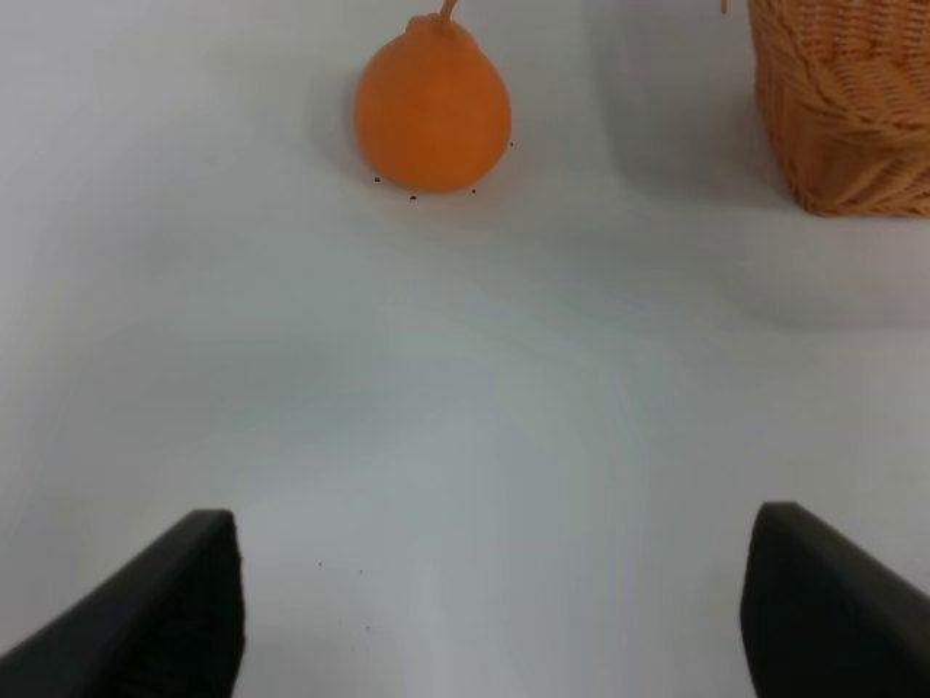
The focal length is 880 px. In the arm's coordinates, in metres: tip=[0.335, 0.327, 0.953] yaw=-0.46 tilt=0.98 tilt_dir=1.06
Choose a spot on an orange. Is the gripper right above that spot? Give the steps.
Orange: at (430, 106)
Where the gripper would land: below the picture
Gap right in the picture ≈ -0.008 m
Gap up in the picture ≈ 0.297 m
Picture right, in the arm's axes = (cos(yaw), sin(yaw)) = (cos(-0.46), sin(-0.46)) = (0.896, -0.444)
Picture up, in the arm's axes = (-sin(yaw), cos(yaw)) = (0.444, 0.896)
Move = gap right × picture right + gap up × picture up = -0.008 × (0.896, -0.444) + 0.297 × (0.444, 0.896) = (0.125, 0.270) m
New position = tip + move = (0.335, 0.327) + (0.125, 0.270) = (0.460, 0.597) m
Distance to move = √(0.125² + 0.270²) = 0.298 m
Lined up (within 0.02 m)? 0.298 ≥ 0.02, so no
